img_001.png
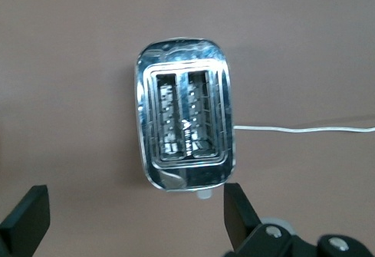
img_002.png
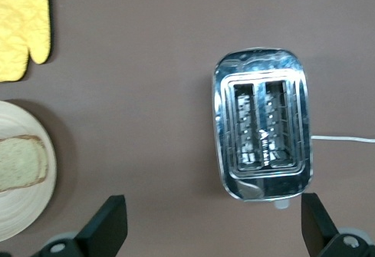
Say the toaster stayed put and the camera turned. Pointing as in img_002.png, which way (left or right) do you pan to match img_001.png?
Right
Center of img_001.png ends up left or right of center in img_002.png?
Right
